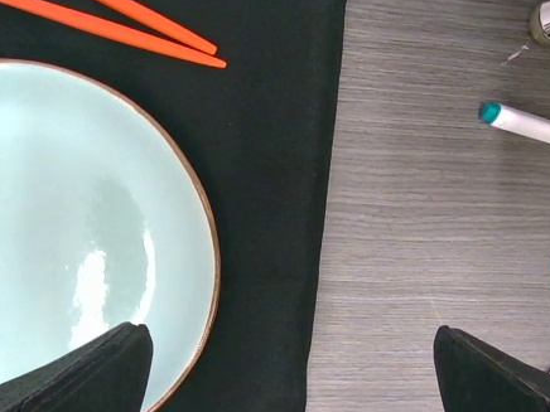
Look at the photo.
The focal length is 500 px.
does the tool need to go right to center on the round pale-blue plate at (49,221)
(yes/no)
No
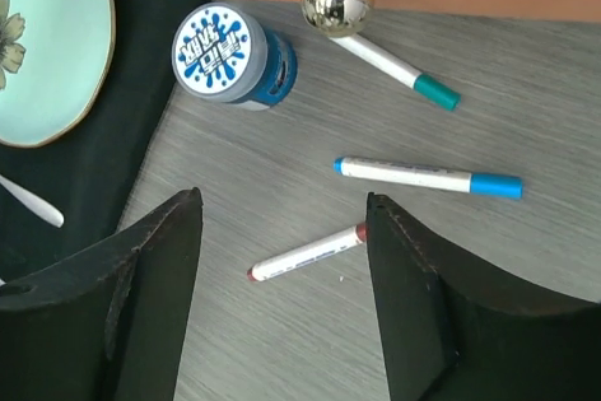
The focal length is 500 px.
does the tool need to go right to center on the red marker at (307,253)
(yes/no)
Yes
